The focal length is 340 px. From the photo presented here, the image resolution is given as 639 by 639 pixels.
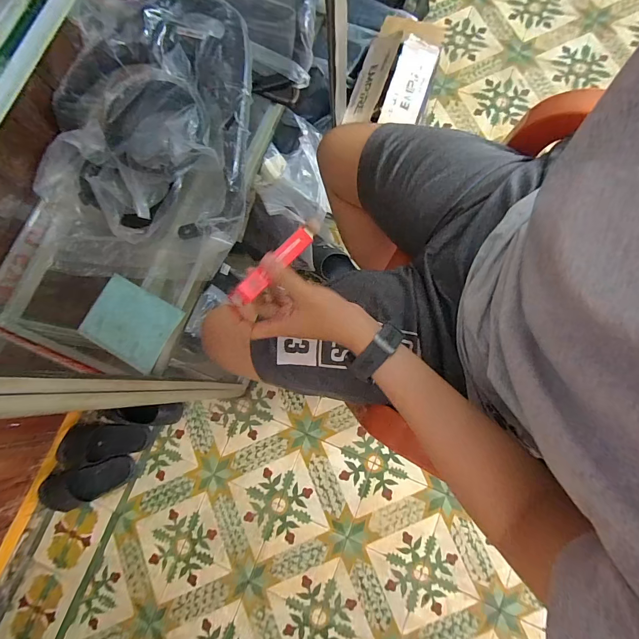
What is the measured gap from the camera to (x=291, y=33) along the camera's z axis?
607mm

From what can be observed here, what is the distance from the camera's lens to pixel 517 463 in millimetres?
291

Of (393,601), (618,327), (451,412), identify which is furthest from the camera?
(393,601)

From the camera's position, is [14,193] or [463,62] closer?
[14,193]

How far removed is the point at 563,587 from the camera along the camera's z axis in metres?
0.207

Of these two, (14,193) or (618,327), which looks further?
(14,193)

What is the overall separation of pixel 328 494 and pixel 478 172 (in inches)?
32.83

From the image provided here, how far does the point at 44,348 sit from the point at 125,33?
53.3 centimetres

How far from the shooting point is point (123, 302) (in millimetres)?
580

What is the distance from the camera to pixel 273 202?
82.7 cm

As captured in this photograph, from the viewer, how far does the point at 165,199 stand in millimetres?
581

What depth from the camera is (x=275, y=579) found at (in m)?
0.870

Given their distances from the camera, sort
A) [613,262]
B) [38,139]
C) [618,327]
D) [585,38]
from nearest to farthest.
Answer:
[618,327], [613,262], [38,139], [585,38]

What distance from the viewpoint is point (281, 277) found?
0.340 m

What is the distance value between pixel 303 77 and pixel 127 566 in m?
1.214

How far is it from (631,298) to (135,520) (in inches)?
44.55

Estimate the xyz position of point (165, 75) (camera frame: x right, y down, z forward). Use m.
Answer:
(-0.251, -0.398, 0.552)

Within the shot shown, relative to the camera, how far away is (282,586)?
867mm

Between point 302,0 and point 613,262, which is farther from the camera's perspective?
point 302,0

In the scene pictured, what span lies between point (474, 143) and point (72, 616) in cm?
136.2

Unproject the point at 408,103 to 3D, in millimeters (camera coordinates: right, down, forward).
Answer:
(233, -566, 889)

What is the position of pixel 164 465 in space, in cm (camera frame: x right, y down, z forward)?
(-43.3, 40.7, 94.4)

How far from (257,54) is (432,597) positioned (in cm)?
125.3
